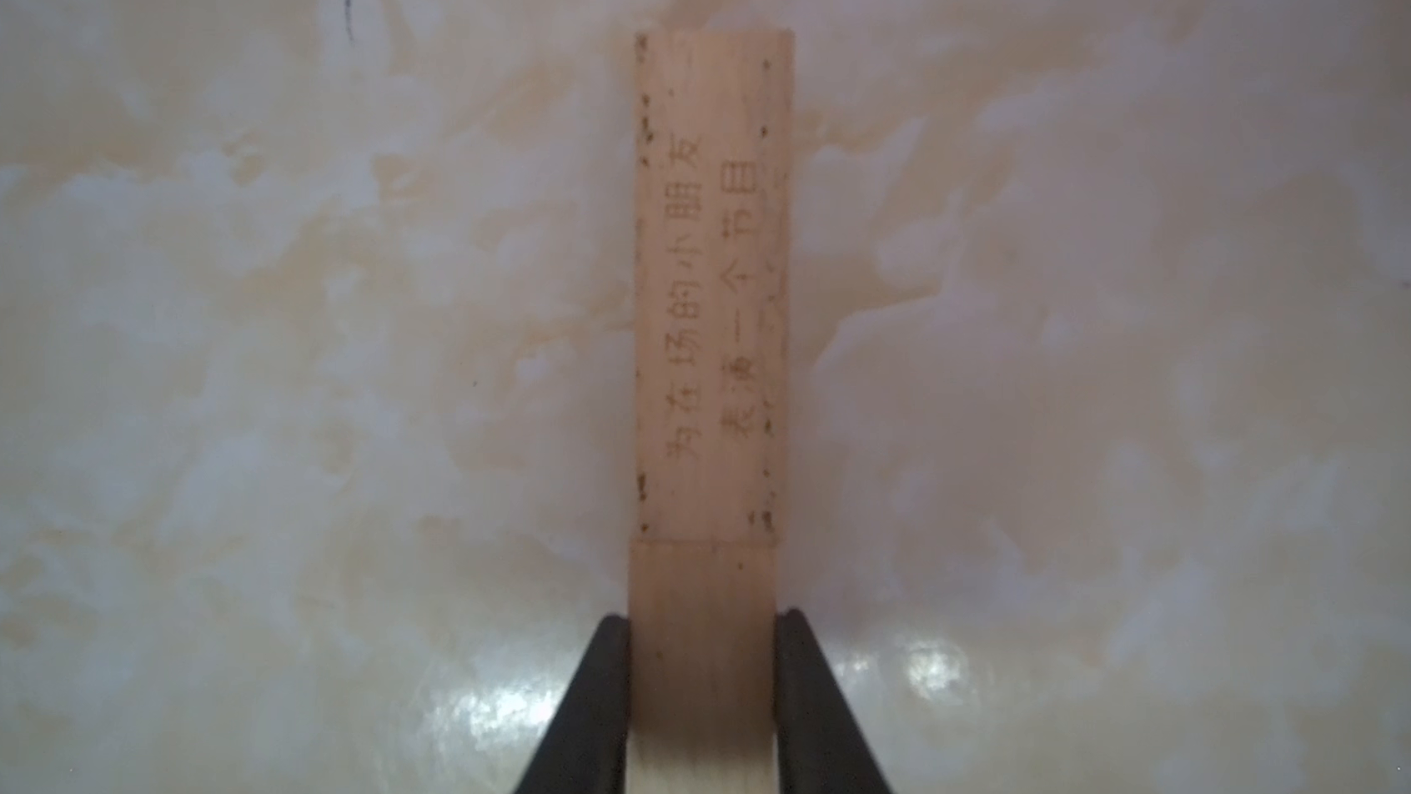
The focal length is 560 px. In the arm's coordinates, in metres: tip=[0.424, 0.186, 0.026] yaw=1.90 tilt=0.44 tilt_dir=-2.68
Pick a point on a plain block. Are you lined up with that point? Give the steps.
Plain block: pixel (701, 575)
Where the gripper would land: (692, 647)
Gap right in the picture ≈ 0.001 m
Gap up in the picture ≈ 0.015 m
Picture right, in the arm's axes = (cos(yaw), sin(yaw)) = (cos(1.90), sin(1.90)) = (-0.323, 0.946)
Picture up, in the arm's axes = (-sin(yaw), cos(yaw)) = (-0.946, -0.323)
Move = gap right * picture right + gap up * picture up = 0.001 * (-0.323, 0.946) + 0.015 * (-0.946, -0.323) = (-0.015, -0.004) m
Goal = tip + move = (0.424, 0.186) + (-0.015, -0.004) = (0.409, 0.182) m
Length of the move = sqrt((-0.015)^2 + (-0.004)^2) = 0.016 m
Lined up (within 0.02 m)? 0.016 < 0.02, so yes
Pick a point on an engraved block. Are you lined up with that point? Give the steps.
Engraved block: pixel (709, 276)
Where the gripper would land: (692, 647)
Gap right in the picture ≈ 0.002 m
Gap up in the picture ≈ 0.058 m
Picture right, in the arm's axes = (cos(yaw), sin(yaw)) = (cos(1.90), sin(1.90)) = (-0.323, 0.946)
Picture up, in the arm's axes = (-sin(yaw), cos(yaw)) = (-0.946, -0.323)
Move = gap right * picture right + gap up * picture up = 0.002 * (-0.323, 0.946) + 0.058 * (-0.946, -0.323) = (-0.056, -0.017) m
Goal = tip + move = (0.424, 0.186) + (-0.056, -0.017) = (0.368, 0.169) m
Length of the move = sqrt((-0.056)^2 + (-0.017)^2) = 0.059 m
Lined up (within 0.02 m)? 0.059 >= 0.02, so no
